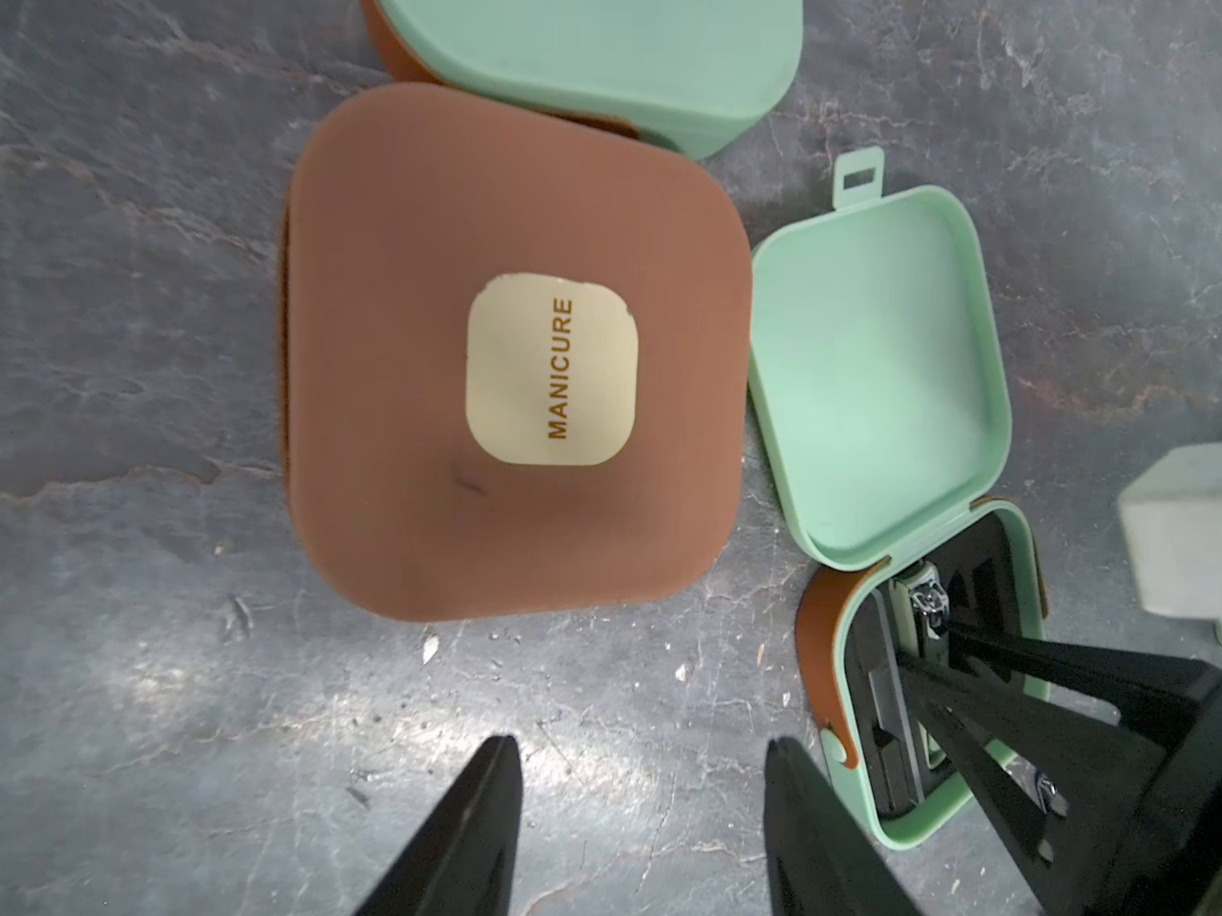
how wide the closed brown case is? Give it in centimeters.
10.5 cm
